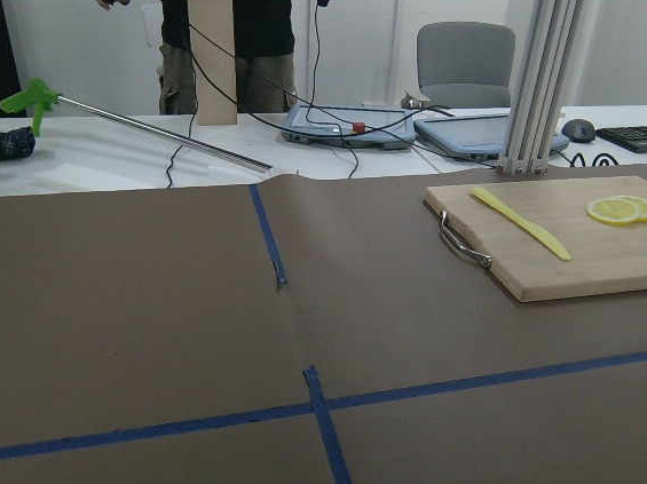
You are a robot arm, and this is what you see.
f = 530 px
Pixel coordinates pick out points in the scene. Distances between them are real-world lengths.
point-to-point distance the spot at pixel [495, 277]–the spot at pixel [586, 144]:
89.9 centimetres
camera-to-spot at pixel [358, 323] distance:
46.1 centimetres
the spot at pixel [111, 421] z distance from camera:
35.8 centimetres
the spot at pixel [495, 277] z-depth:
53.3 centimetres
the spot at pixel [586, 144] depth estimate:
126.2 centimetres
point-to-point distance the spot at pixel [111, 421]–the spot at pixel [373, 119]:
100.9 centimetres
the spot at pixel [529, 306] depth (from camera):
49.4 centimetres
the spot at pixel [373, 119] range from camera:
124.4 centimetres
